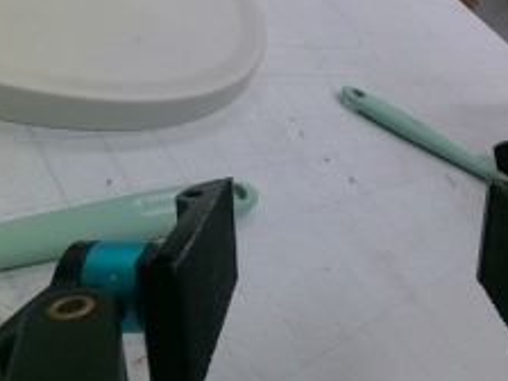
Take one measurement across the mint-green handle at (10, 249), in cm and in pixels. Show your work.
True size ≈ 1.0 cm
Edge pixels: (5, 223), (14, 265)
Size in pixels = sqrt((14 - 5)^2 + (265 - 223)^2) = 43 px
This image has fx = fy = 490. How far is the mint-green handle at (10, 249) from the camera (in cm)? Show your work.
Distance = focal length * true size / size in pixels = 490 * 1.0 / 43 = 11.4 cm
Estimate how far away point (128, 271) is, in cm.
7.2
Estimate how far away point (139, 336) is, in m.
0.10
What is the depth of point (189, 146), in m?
0.18
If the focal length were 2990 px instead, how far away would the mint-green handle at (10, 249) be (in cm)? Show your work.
Distance = focal length * true size / size in pixels = 2990 * 1.0 / 43 = 69.5 cm
